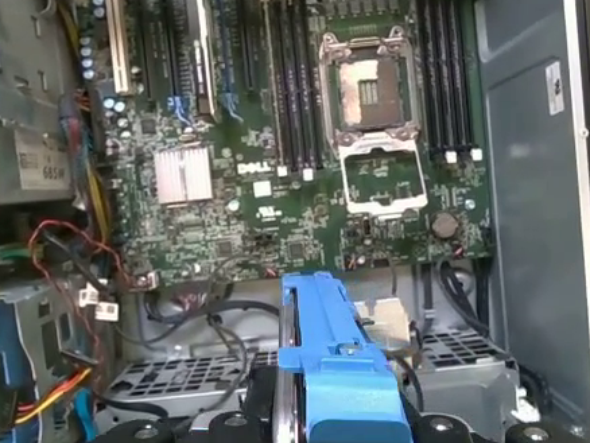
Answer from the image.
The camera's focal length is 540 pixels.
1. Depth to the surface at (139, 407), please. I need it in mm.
Roughly 353 mm.
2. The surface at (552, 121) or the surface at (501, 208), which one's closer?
Looks like the surface at (552, 121).
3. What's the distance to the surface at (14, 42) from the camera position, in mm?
Roughly 336 mm from the viewpoint.
